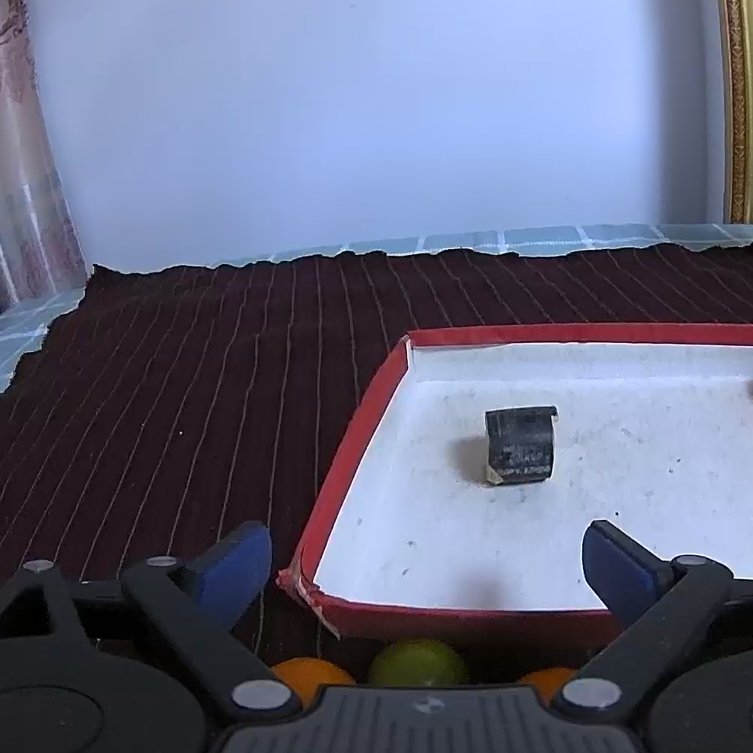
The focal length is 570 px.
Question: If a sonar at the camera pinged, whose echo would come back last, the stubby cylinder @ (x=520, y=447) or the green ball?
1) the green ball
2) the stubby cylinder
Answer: 2

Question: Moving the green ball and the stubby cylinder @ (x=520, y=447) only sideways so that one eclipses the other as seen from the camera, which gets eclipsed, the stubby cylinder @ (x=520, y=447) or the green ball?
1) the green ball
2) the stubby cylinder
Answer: 2

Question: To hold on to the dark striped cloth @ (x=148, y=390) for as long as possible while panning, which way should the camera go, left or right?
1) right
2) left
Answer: 2

